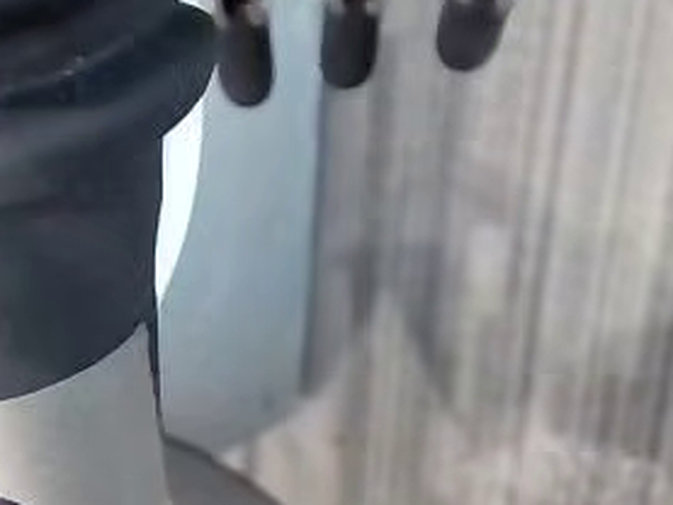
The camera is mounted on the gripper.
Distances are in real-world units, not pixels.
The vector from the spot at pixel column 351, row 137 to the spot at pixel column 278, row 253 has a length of 0.138 m.
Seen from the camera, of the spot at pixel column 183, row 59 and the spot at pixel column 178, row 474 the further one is the spot at pixel column 178, row 474.
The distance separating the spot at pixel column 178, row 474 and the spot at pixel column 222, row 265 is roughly 0.196 m.
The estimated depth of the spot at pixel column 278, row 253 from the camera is 0.560 m.
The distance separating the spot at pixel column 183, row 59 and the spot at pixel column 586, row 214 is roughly 0.592 m.
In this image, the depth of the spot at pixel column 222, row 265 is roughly 0.510 m.
